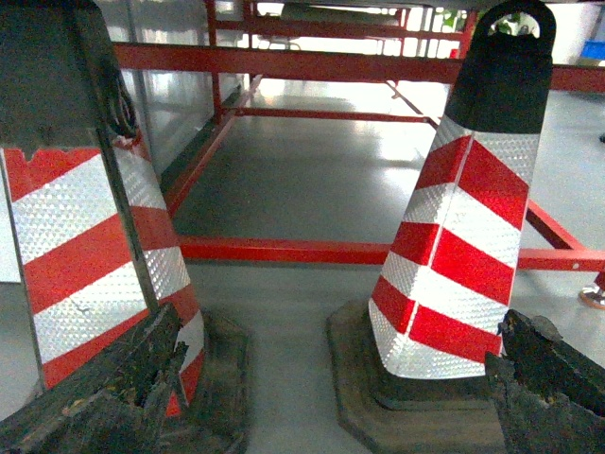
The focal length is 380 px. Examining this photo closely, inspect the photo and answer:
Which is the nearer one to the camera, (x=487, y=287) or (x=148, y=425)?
(x=148, y=425)

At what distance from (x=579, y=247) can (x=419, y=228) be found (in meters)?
0.63

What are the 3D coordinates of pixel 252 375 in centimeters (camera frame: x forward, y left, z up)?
(75.1, 11.5, -27.8)

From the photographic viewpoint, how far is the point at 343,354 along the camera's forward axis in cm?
77.9

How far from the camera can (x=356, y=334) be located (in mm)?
828

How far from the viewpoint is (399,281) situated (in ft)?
2.11

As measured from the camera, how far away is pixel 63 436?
6.1 centimetres

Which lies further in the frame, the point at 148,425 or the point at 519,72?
the point at 519,72

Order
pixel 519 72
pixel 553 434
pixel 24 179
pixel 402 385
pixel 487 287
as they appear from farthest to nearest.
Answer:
1. pixel 402 385
2. pixel 487 287
3. pixel 519 72
4. pixel 24 179
5. pixel 553 434

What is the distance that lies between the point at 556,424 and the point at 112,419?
0.279ft

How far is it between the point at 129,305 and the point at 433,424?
525 millimetres

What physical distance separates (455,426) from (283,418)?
0.974 feet

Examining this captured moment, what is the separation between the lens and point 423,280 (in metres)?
0.58

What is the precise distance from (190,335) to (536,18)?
627mm

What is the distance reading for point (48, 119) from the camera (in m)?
0.38

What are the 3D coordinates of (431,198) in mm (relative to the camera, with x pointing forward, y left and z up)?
(565, -178, 55)

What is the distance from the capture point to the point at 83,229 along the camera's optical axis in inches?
16.61

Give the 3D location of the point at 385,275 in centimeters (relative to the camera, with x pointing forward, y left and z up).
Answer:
(71.8, -13.9, -7.6)

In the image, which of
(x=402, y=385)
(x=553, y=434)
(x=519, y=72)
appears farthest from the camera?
(x=402, y=385)

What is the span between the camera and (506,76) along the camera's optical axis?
463 mm

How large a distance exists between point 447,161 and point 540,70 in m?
0.15

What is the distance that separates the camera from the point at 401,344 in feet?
2.06

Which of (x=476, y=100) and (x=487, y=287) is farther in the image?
(x=487, y=287)
